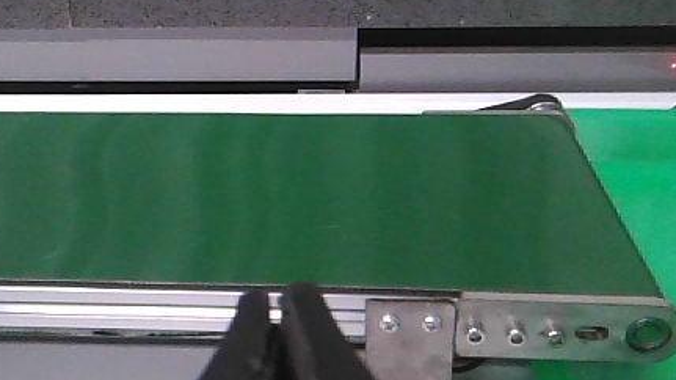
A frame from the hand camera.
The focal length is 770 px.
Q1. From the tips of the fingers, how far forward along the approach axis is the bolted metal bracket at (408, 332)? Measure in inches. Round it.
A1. 6 in.

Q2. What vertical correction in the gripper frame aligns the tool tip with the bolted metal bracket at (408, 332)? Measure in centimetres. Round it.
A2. Go 10 cm down.

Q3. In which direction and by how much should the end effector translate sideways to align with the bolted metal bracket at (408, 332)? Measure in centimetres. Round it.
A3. I'd say 5 cm to the right.

